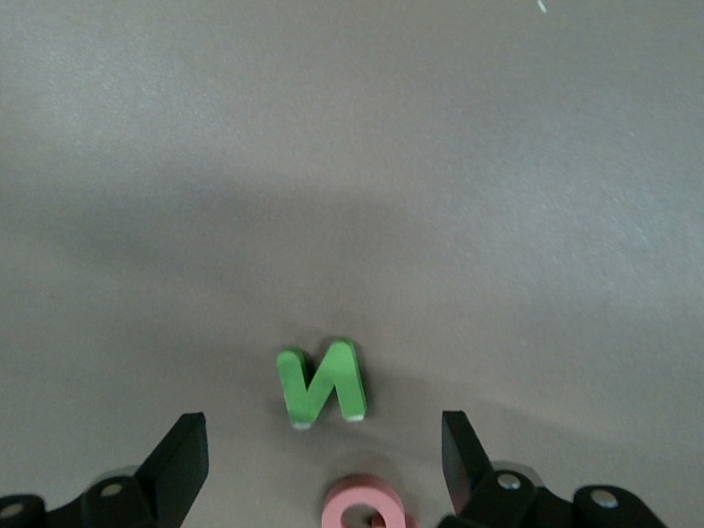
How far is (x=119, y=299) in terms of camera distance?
190mm

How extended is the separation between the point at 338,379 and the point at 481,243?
0.246 ft

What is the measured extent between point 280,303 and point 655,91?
6.29 inches

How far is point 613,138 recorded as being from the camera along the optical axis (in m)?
0.166

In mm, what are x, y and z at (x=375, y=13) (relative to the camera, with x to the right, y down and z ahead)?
(9, -93, 169)

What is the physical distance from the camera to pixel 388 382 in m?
0.183

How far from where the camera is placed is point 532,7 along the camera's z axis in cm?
16.4

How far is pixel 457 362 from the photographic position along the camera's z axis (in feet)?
0.589

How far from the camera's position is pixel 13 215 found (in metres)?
0.190

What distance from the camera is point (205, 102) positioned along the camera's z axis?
0.178 metres

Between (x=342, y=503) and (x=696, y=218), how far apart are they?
0.563 ft

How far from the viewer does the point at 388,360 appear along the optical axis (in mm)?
182

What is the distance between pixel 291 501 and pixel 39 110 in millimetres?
191

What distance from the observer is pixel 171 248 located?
186mm

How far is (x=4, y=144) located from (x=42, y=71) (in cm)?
3.4

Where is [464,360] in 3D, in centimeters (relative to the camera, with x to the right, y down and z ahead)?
(4.4, 3.7, 17.9)

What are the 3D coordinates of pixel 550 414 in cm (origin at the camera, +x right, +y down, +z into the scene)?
(7.7, 5.9, 17.8)
